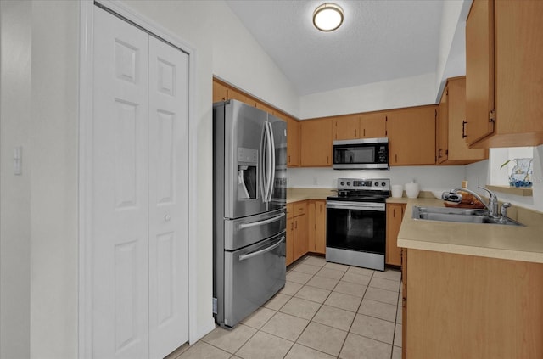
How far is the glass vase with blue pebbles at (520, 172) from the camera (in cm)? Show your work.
Opposite edges: (520, 158), (520, 187)
Real size ≈ 20.5 cm
Apparent size = 187 − 158 = 29 px
Focal length ≈ 260 px
Depth = focal length × real size ÷ apparent size = 260 × 20.5 ÷ 29 = 183.8 cm
